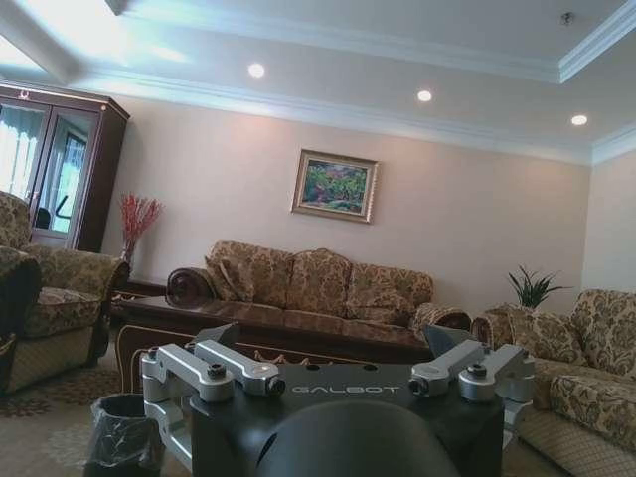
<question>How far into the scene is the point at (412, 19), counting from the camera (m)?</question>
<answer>2.691 metres</answer>
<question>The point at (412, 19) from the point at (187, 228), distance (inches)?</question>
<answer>103.4 inches</answer>
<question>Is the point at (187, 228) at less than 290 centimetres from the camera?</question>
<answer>No</answer>
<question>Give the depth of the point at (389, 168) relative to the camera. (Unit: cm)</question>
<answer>387.9 centimetres</answer>
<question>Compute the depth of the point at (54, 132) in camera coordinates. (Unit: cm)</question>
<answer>344.1 centimetres</answer>
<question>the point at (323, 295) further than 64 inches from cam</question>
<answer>Yes</answer>
